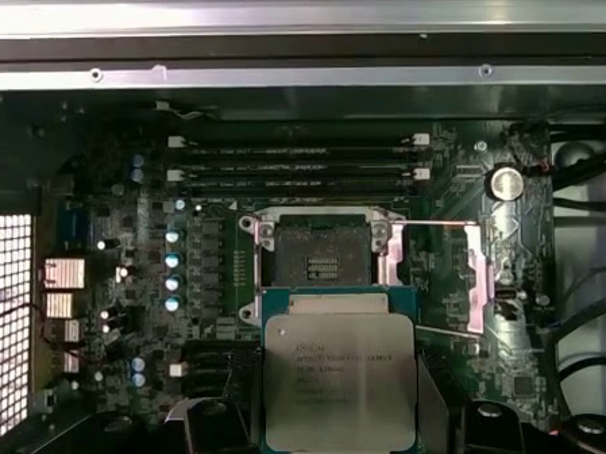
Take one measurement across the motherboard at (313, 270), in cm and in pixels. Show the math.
Actual size ≈ 30.0 cm
Opposite edges: (46, 269), (552, 272)
Apparent size = sqrt((552 - 46)^2 + (272 - 269)^2) = 506 px
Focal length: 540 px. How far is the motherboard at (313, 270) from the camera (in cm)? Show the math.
Distance from the camera = focal length * actual size / apparent size = 540 * 30.0 / 506 = 32.0 cm
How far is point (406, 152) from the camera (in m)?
0.329
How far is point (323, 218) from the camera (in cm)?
33.1
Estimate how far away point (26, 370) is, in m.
0.292
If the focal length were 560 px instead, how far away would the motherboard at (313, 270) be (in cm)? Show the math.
Distance from the camera = focal length * actual size / apparent size = 560 * 30.0 / 506 = 33.2 cm
